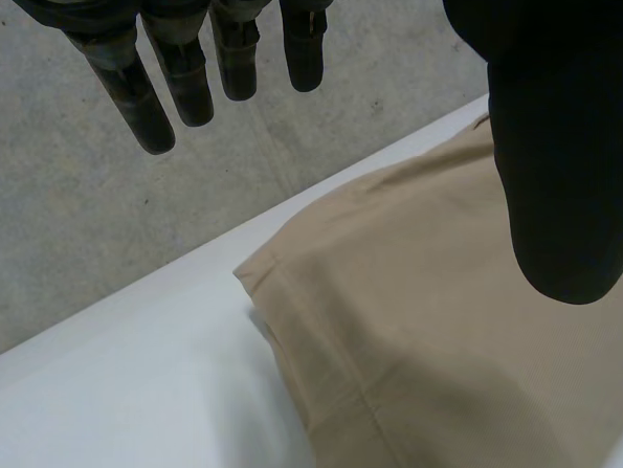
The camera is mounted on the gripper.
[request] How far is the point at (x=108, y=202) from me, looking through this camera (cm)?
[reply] 60.6 centimeters
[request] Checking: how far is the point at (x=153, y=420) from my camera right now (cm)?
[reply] 27.7 centimeters
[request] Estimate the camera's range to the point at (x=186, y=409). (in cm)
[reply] 27.2 centimeters
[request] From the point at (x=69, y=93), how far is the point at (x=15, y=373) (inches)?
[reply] 14.4 inches
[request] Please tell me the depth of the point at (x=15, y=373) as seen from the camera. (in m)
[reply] 0.482 meters
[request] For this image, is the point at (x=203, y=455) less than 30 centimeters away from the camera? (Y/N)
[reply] Y
